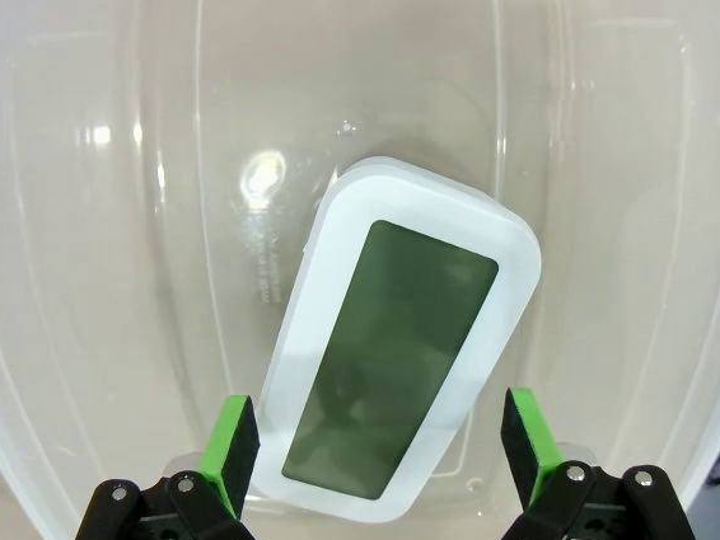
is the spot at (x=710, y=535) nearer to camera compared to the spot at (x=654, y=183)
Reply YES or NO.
NO
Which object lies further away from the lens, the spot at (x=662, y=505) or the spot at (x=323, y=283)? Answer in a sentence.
Between the spot at (x=662, y=505) and the spot at (x=323, y=283), the one lying at greater depth is the spot at (x=323, y=283).
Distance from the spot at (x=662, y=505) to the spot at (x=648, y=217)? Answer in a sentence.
As the crow flies, the spot at (x=648, y=217) to the spot at (x=662, y=505) is 4.6 inches.
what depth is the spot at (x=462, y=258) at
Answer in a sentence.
The camera is separated from the spot at (x=462, y=258) by 5.2 inches.
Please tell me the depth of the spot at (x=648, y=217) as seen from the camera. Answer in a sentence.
Relative to the camera, the spot at (x=648, y=217) sits at a depth of 6.1 inches.
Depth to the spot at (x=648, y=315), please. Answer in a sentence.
Seen from the camera, the spot at (x=648, y=315) lies at a depth of 6.4 inches.
